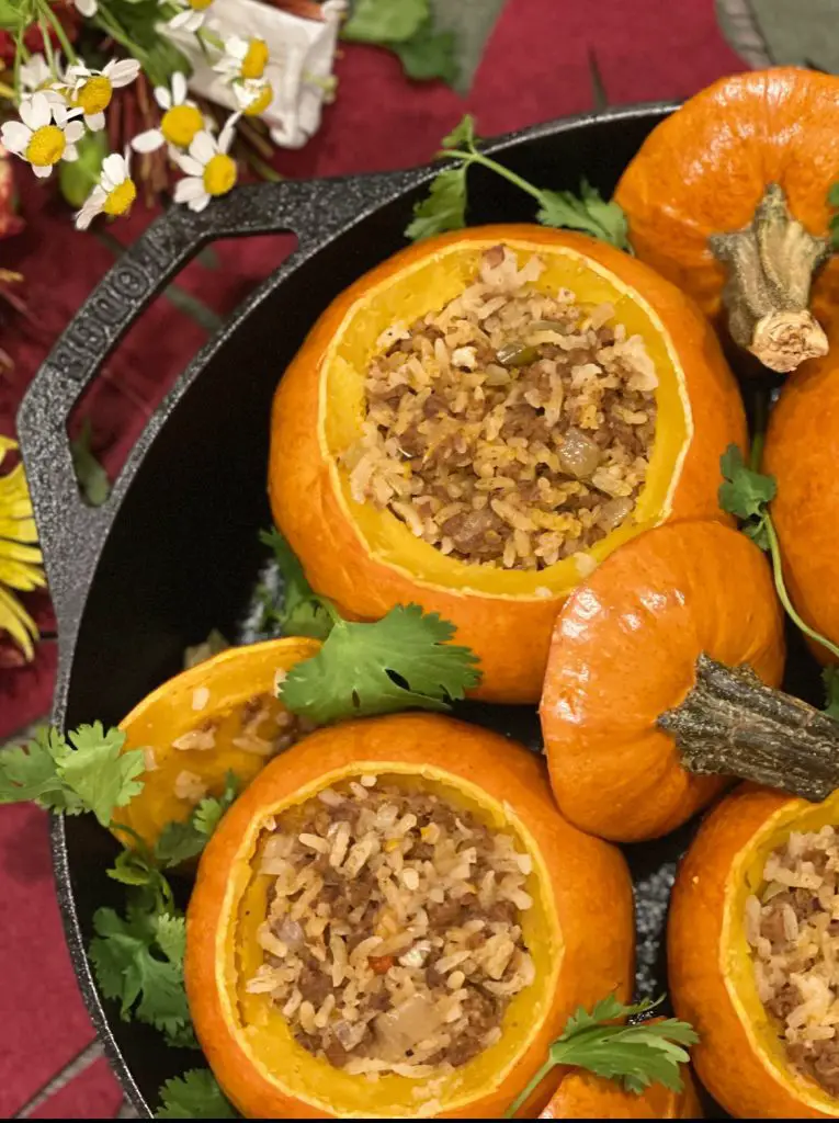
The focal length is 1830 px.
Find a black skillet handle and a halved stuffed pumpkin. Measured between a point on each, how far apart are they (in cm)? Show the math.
Black skillet handle: at (120, 314), depth ~ 52.8 cm
Halved stuffed pumpkin: at (495, 434), depth ~ 48.7 cm
Difference in the image plane ~ 11.3 cm
Depth difference = 52.8 - 48.7 = 4.1 cm
Total distance = sqrt(difference in the image plane**2 + depth difference**2) = sqrt(11.3**2 + 4.1**2) = 12.0 cm
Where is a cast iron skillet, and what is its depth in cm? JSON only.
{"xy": [223, 498], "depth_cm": 56.8}
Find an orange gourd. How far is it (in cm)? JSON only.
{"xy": [410, 563], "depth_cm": 48.3}
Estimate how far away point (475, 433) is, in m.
0.489
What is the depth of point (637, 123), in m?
0.528
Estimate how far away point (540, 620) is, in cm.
48.1
